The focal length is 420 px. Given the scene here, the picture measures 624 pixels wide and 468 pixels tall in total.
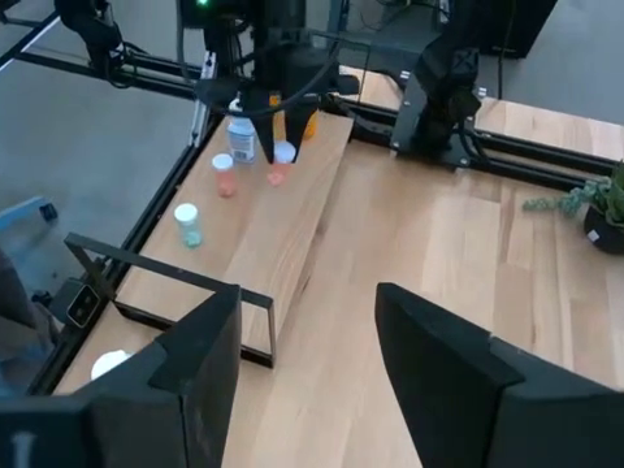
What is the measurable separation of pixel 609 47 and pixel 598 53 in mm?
104

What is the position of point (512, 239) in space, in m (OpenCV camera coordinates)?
(0.288, 0.008, 0.625)

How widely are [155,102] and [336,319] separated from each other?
6.067ft

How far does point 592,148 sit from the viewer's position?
740 mm

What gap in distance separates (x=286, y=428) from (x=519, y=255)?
399mm

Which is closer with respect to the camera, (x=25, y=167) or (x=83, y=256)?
(x=83, y=256)

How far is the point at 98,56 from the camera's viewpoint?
73.6 cm

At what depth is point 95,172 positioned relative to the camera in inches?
68.55

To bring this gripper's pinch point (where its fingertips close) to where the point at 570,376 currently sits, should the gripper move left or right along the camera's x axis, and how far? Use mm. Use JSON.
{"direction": "right", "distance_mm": 36}

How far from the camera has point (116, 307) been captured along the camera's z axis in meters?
0.491

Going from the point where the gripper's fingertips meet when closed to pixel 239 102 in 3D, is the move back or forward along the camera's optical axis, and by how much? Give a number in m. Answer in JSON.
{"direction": "forward", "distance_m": 0.338}

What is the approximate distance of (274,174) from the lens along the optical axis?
59.9cm

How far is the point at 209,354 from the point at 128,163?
1919 mm

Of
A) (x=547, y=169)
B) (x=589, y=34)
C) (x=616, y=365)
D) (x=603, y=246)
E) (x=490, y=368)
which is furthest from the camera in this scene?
(x=589, y=34)

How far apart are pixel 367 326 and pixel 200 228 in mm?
250

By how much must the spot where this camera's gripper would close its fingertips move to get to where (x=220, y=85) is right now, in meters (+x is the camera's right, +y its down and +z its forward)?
(-0.096, -0.171, 0.311)

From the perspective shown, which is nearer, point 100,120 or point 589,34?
point 100,120

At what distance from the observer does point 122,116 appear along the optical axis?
76.59 inches

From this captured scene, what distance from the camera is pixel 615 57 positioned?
96.67 inches

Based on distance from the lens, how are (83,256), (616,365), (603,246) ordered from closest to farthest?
(83,256)
(616,365)
(603,246)

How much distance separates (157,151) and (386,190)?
1.455 metres

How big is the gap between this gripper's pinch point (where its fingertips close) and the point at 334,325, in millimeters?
433

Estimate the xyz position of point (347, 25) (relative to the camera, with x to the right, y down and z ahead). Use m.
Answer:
(0.171, -1.019, 2.041)

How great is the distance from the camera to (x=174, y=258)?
517 mm

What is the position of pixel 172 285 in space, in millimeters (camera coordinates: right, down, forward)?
(-170, 62, 496)

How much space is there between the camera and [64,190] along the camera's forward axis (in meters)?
1.677

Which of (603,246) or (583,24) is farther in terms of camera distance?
(583,24)
